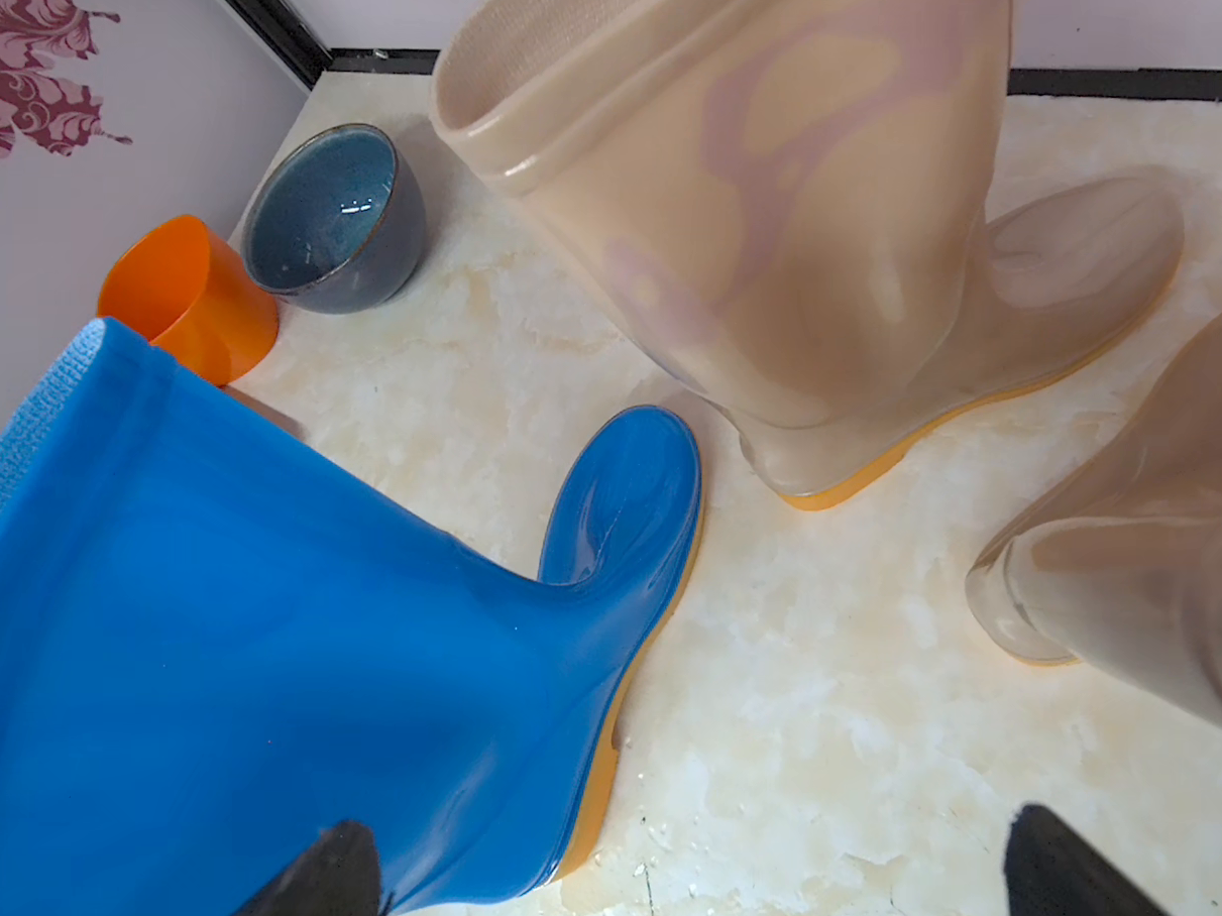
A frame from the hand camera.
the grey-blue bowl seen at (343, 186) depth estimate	54.6 centimetres
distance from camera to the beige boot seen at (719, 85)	16.9 centimetres
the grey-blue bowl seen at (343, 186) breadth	14.1 centimetres
